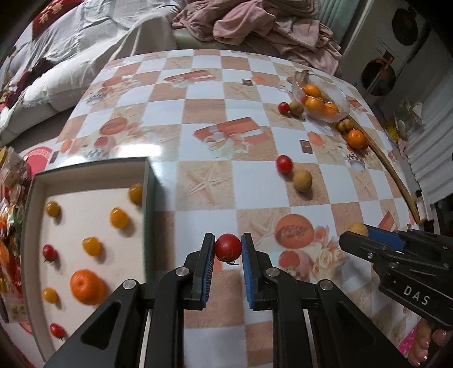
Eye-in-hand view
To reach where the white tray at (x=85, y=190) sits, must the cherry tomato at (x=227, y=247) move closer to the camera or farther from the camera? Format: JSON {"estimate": "farther"}
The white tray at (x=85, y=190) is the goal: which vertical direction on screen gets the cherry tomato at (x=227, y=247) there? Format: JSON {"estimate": "up"}
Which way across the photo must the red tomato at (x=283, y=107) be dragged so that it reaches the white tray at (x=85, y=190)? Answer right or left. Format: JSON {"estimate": "left"}
